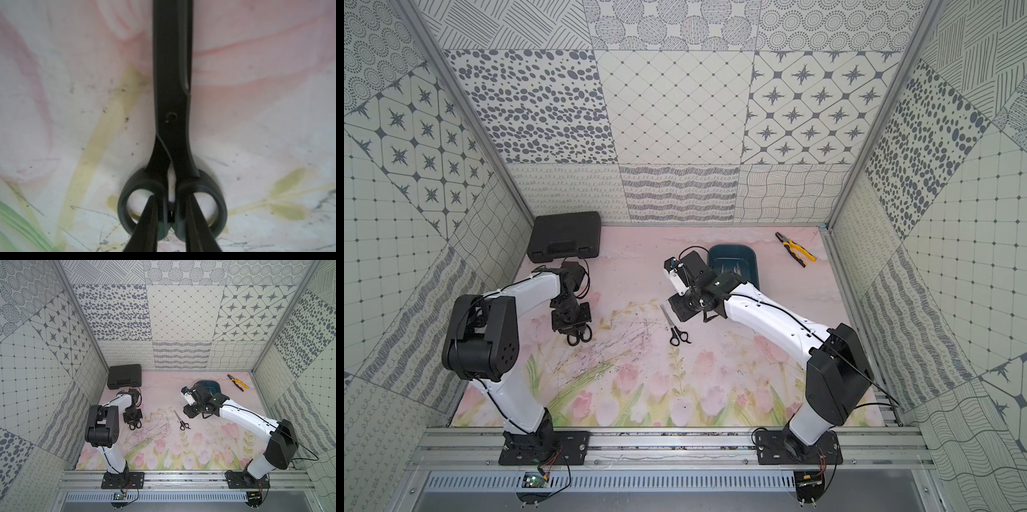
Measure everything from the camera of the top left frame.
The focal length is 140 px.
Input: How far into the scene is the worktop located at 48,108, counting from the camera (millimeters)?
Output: Estimated at 73mm.
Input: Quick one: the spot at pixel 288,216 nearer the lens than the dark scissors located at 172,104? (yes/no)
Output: no
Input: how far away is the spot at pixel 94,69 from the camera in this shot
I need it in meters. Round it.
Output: That's 0.06m.
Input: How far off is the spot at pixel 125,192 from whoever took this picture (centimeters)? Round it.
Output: 9cm from the camera.
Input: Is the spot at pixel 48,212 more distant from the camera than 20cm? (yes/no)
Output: no
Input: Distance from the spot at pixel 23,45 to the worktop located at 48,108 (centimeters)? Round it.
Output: My estimate is 3cm.
